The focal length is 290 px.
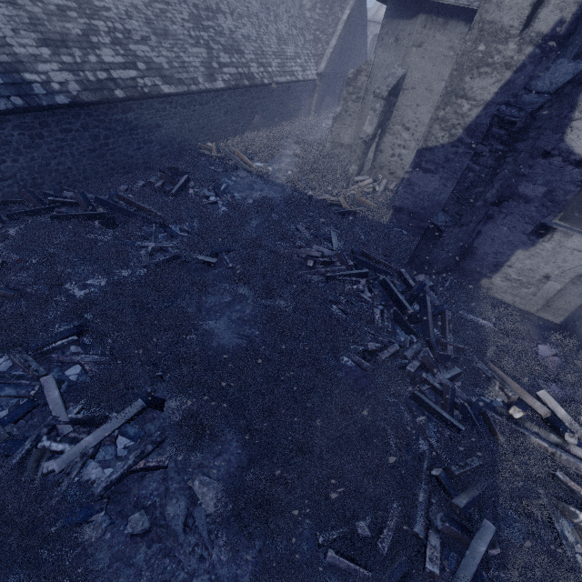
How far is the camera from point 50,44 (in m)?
8.89

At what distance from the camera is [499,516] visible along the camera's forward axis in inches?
199

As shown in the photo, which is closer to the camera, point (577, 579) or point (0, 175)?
point (577, 579)

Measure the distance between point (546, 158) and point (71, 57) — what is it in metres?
14.3

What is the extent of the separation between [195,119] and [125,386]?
42.5ft

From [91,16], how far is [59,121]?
4450mm

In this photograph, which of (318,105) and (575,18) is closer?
(575,18)

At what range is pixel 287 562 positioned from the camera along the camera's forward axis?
13.8 feet

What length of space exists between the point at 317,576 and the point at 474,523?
2851mm

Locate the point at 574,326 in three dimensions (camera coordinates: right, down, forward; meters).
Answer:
(8.76, 1.11, 9.00)

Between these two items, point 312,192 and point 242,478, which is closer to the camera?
point 242,478

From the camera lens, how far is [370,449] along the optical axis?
5.27 meters

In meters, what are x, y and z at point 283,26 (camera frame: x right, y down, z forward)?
(-0.54, -18.60, 20.48)

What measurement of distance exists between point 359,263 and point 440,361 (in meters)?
3.72

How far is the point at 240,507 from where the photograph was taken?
4469 mm

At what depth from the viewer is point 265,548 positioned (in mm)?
4309

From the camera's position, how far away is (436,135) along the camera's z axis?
10.2 metres

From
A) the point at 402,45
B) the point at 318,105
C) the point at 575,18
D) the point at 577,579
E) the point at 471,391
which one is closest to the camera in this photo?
the point at 577,579

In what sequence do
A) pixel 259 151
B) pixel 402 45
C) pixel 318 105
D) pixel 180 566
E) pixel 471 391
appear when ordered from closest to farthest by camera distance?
pixel 180 566, pixel 471 391, pixel 402 45, pixel 259 151, pixel 318 105

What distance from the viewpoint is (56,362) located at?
5.78 metres

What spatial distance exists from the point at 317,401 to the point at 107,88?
39.5 ft

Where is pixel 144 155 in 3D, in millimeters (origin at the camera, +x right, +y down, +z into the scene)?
(-6139, -5645, 12164)

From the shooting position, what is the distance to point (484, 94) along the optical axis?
9.14 metres
